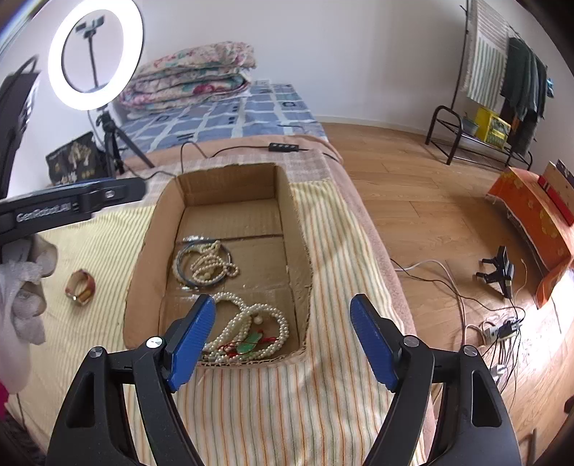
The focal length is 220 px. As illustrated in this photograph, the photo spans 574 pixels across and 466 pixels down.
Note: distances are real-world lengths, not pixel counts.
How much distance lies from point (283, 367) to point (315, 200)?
0.248 m

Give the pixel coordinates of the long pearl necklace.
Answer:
[250,330]

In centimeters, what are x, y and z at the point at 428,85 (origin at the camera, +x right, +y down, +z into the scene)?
(115.7, -120.5, 123.7)

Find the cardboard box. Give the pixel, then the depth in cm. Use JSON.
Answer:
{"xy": [297, 247], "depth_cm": 23.3}

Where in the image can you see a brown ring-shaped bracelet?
(80, 287)

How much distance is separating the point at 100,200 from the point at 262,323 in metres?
0.181

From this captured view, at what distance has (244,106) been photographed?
82.4 cm

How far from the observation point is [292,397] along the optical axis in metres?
0.168

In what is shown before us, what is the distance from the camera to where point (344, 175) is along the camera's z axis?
1.466ft

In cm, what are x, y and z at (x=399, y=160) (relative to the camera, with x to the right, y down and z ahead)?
(67.9, -43.8, 117.4)

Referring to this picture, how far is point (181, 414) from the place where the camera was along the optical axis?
0.471 feet

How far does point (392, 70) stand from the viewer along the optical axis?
3.925 feet

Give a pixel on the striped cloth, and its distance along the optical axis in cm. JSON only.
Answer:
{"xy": [334, 265], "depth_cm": 27.0}

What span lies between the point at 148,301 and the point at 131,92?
1184 mm

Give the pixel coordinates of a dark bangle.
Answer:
[182,265]

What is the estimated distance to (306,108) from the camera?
31.86 inches

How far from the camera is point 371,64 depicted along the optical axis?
117.8cm

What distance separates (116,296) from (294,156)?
1.361ft

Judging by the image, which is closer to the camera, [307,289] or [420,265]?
[307,289]

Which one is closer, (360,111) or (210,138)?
(210,138)

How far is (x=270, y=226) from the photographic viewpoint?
30.5 centimetres
